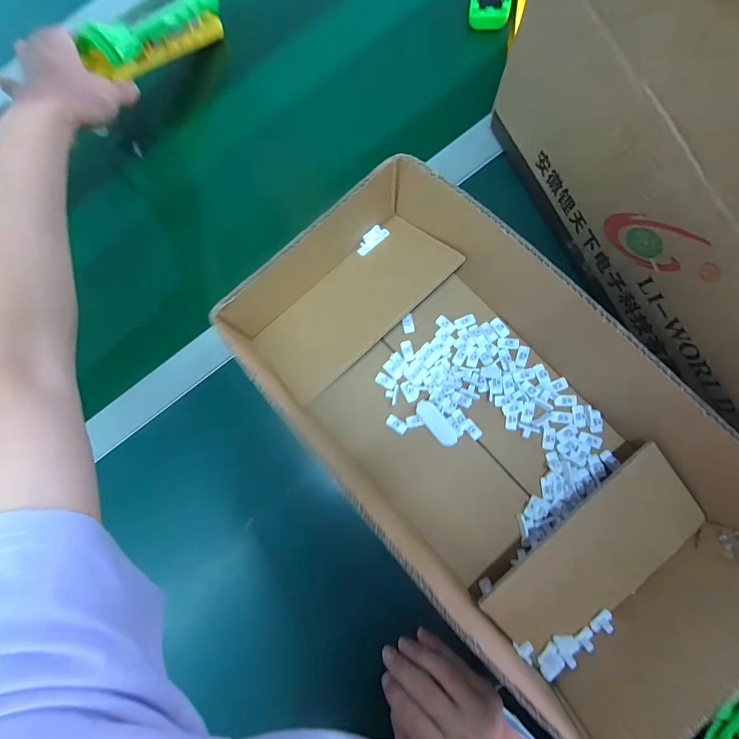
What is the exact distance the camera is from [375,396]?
0.338 meters

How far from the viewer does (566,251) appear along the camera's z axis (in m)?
0.335

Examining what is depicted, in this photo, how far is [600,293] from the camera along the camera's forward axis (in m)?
0.321

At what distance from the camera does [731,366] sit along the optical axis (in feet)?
0.761

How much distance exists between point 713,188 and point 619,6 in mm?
114

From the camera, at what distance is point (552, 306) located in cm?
35.7

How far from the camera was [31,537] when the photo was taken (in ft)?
0.462

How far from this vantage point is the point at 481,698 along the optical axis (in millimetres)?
272

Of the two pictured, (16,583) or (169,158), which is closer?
(16,583)

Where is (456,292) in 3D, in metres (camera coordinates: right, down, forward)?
(0.086, -0.077, 0.341)

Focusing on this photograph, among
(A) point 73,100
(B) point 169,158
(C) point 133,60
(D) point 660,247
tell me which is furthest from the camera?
(B) point 169,158

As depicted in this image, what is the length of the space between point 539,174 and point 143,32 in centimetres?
44.3

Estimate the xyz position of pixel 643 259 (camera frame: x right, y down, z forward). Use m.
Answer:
(0.204, -0.082, 0.255)

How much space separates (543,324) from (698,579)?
25.0 cm

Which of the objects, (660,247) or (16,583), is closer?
(16,583)

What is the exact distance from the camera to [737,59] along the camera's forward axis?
0.155 metres

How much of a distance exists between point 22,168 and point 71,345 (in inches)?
4.97

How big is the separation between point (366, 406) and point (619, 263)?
248mm

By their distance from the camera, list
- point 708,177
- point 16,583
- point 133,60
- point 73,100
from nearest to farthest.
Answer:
point 16,583
point 708,177
point 73,100
point 133,60

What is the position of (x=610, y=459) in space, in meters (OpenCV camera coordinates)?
(0.219, 0.081, 0.312)

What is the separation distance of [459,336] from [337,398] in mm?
134

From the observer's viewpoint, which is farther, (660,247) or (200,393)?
(200,393)

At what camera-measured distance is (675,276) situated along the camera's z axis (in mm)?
239
